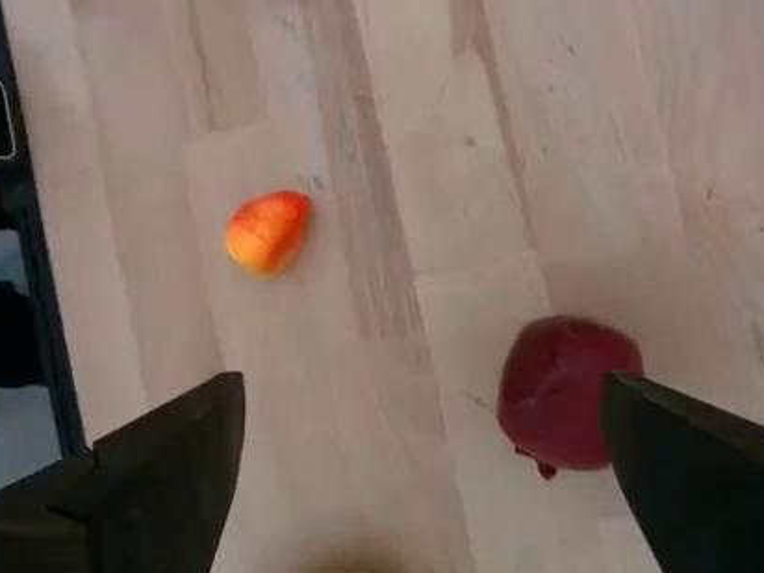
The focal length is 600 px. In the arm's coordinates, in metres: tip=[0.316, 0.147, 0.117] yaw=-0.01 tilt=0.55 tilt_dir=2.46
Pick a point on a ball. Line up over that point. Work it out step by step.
Ball: pixel (568, 394)
Going straight down, the gripper lands at: (514, 346)
Offset right in the picture ~ 0.016 m
Offset up in the picture ~ -0.012 m
Picture right, in the arm's axes = (cos(yaw), sin(yaw)) = (cos(-0.01), sin(-0.01)) = (1.000, -0.010)
Picture up, in the arm's axes = (-sin(yaw), cos(yaw)) = (0.010, 1.000)
Move = offset right * picture right + offset up * picture up = 0.016 * (1.000, -0.010) + (-0.012) * (0.010, 1.000) = (0.016, -0.012) m
Goal = tip + move = (0.316, 0.147) + (0.016, -0.012) = (0.332, 0.135) m
Length of the move = sqrt(0.016**2 + (-0.012)**2) = 0.02000 m
Lined up before moving (within 0.02 m)? 0.02000 >= 0.02, so no
